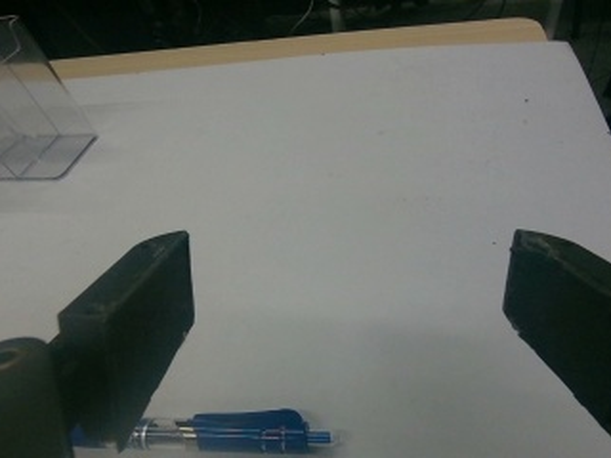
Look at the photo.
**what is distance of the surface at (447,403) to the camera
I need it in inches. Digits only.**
6.5

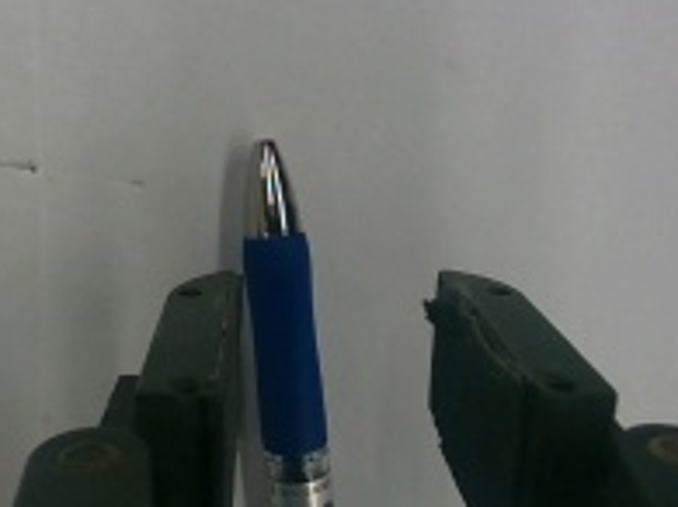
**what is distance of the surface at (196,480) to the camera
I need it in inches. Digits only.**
2.9

